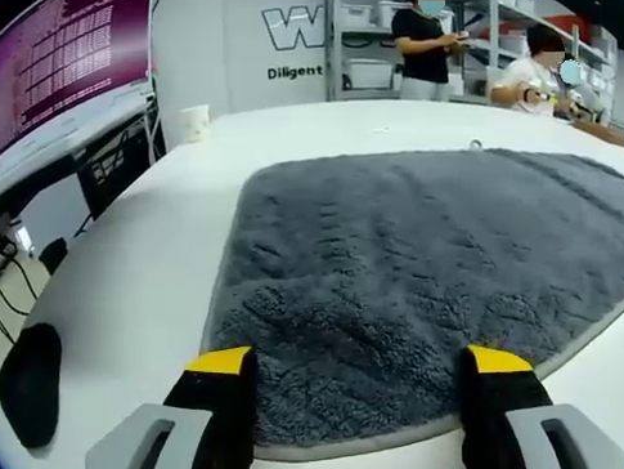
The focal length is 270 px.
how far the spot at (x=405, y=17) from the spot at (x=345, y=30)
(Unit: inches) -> My estimate is 23.3 inches.
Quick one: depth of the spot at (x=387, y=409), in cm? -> Roughly 9.2 centimeters from the viewpoint.
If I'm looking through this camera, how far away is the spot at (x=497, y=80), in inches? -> Maybe 50.2 inches.
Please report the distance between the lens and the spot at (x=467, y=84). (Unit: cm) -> It's about 231.2 centimeters away.
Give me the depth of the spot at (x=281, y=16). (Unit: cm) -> Depth: 200.3 centimeters.
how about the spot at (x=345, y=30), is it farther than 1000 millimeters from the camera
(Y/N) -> Y
